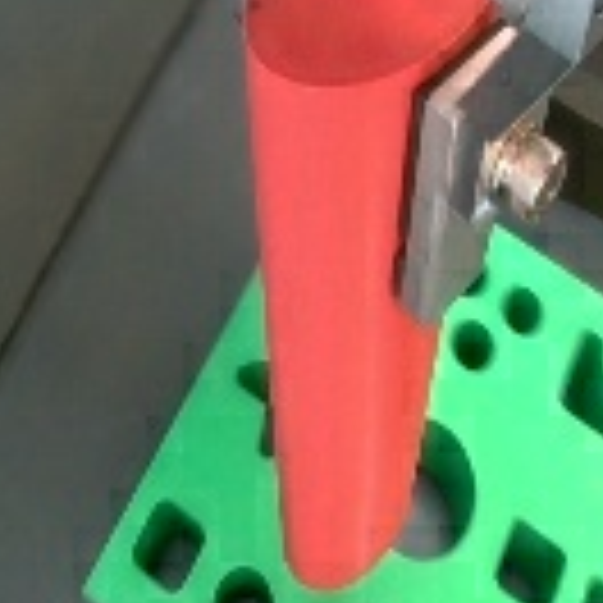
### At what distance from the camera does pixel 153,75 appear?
Its depth is about 0.476 m.

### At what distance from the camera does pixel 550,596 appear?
Its depth is about 0.325 m.

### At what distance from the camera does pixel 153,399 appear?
Its depth is about 0.397 m.

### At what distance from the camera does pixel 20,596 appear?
Its depth is about 0.357 m.

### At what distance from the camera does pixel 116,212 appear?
Its depth is about 0.440 m.

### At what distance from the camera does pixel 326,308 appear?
Its depth is about 0.151 m.

